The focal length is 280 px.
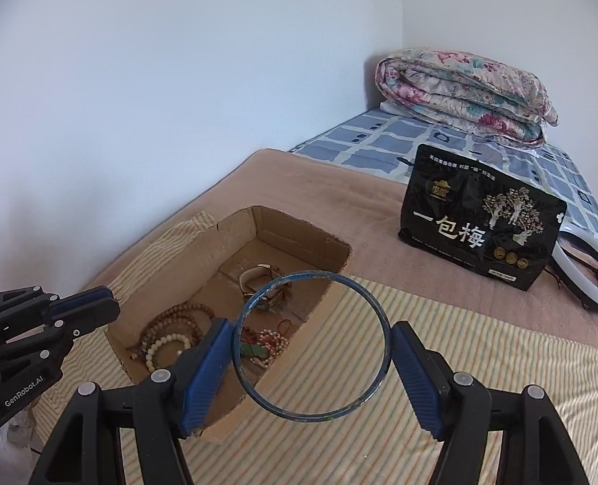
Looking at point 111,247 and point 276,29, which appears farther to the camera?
point 276,29

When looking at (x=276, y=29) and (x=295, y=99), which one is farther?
(x=295, y=99)

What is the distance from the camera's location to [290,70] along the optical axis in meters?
0.615

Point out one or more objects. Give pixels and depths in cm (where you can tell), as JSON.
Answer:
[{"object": "thin blue bangle", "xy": [378, 314]}, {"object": "box", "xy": [302, 332], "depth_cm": 24.7}, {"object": "white ring light", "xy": [592, 278]}]

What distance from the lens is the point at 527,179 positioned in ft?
1.928

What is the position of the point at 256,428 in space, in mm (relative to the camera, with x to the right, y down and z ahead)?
(-42, 177, 216)

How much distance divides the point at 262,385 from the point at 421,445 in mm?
162

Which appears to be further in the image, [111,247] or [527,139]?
[527,139]

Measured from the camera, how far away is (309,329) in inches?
10.60

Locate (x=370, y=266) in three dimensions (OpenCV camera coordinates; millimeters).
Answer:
(98, 33, 366)

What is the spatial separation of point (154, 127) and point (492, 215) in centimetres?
54.9

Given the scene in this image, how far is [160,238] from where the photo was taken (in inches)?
17.06

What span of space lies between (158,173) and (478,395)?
52.8 cm

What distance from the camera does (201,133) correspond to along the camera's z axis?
0.491 m

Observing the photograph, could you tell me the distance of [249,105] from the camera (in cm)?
56.1

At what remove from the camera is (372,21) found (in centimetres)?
81.8

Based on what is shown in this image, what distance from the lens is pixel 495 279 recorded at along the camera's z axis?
0.326m

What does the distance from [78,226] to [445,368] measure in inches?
19.60
